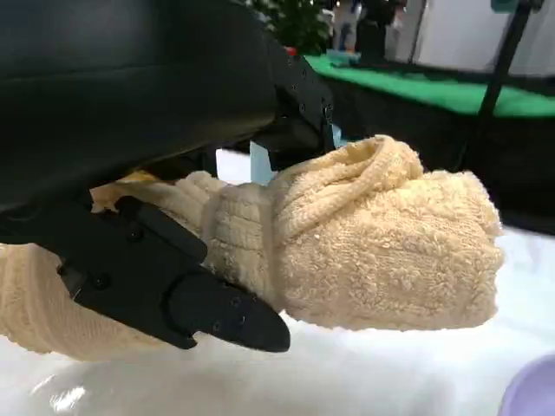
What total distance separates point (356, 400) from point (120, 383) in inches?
4.79

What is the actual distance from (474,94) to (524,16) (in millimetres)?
162

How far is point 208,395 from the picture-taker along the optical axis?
0.171m

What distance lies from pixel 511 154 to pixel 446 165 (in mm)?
121

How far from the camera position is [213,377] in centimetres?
18.1

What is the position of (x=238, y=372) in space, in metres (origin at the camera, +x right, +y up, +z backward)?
(-0.024, -0.089, -0.185)

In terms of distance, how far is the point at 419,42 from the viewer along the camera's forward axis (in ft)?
5.224

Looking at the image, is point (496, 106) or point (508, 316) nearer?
point (508, 316)

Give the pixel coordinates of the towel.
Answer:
(364, 243)

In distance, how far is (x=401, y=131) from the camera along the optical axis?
78.5 centimetres

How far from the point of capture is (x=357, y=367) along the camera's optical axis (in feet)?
0.633

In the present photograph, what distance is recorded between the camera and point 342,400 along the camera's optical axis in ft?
0.568

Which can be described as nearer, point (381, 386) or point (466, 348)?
point (381, 386)

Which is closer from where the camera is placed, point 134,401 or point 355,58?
point 134,401

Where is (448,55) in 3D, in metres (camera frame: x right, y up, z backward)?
(0.760, 0.707, -1.542)

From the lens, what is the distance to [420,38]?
5.218ft

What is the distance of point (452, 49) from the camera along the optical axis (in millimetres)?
1530
